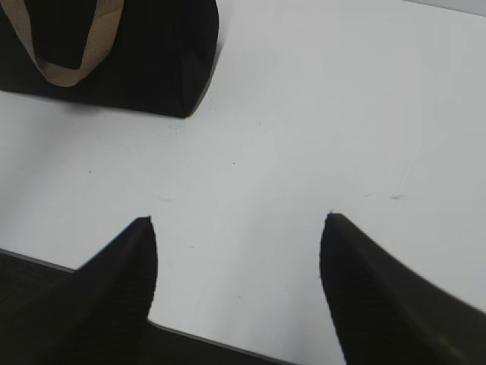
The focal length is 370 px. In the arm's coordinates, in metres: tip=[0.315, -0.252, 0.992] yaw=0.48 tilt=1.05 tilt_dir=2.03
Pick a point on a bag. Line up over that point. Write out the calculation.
Bag: at (144, 52)
Spot straight below the gripper: (229, 361)
Offset right in the image ≈ -0.088 m
Offset up in the image ≈ 0.269 m
Image right, in the arm's axes = (cos(yaw), sin(yaw)) = (cos(0.48), sin(0.48)) = (0.887, 0.462)
Image up, in the arm's axes = (-sin(yaw), cos(yaw)) = (-0.462, 0.887)
Move = offset right × image right + offset up × image up = -0.088 × (0.887, 0.462) + 0.269 × (-0.462, 0.887) = (-0.202, 0.198) m
Goal = tip + move = (0.315, -0.252) + (-0.202, 0.198) = (0.113, -0.054) m
Length of the move = √((-0.202)² + 0.198²) = 0.283 m
Lined up to begin with (within 0.02 m)? 0.283 ≥ 0.02, so no
